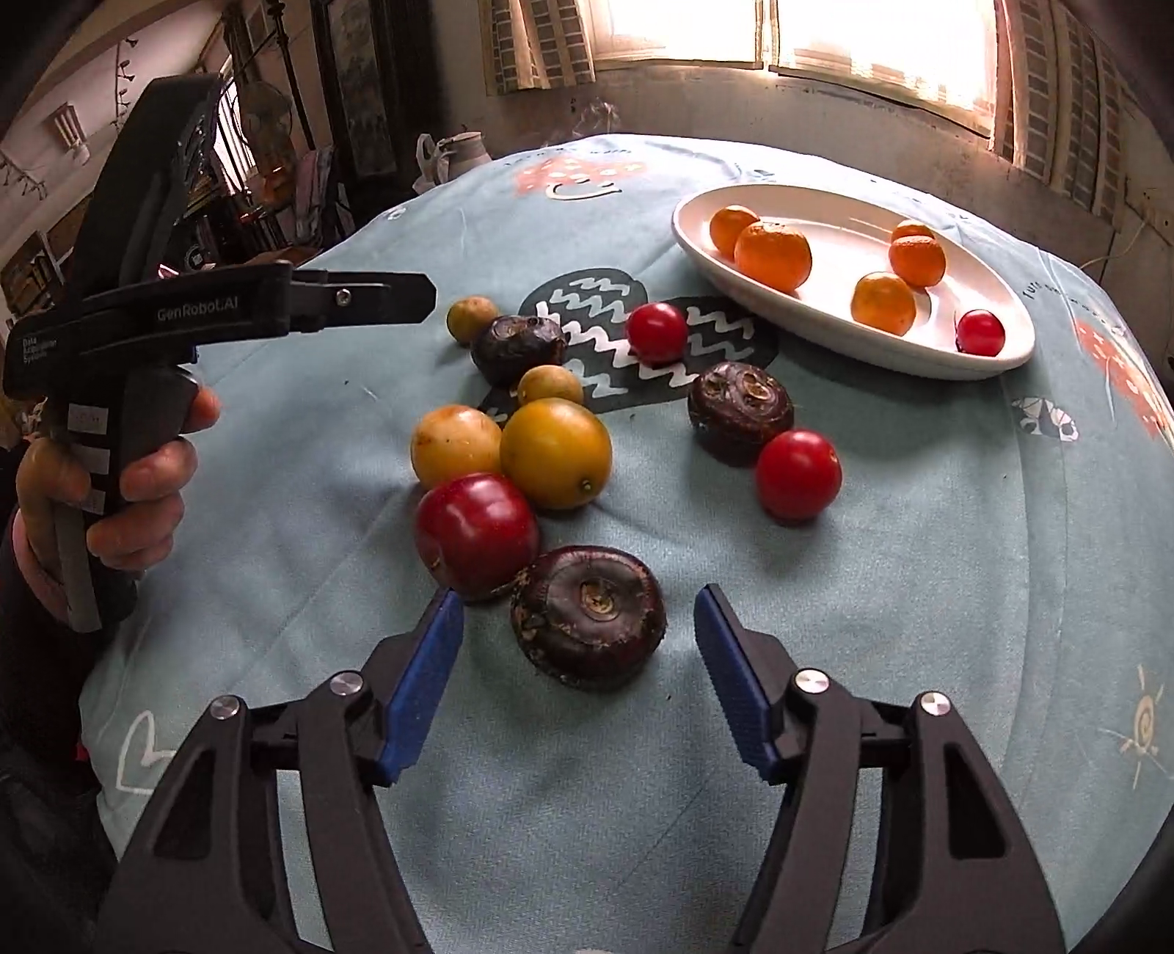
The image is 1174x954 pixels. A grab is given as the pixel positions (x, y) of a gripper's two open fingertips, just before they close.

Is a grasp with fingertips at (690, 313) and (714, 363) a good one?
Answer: No

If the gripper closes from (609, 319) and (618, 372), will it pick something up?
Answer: No

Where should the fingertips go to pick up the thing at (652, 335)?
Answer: [[604, 338], [709, 338]]

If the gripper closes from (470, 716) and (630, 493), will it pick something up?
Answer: Yes

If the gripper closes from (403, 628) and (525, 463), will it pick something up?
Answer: Yes

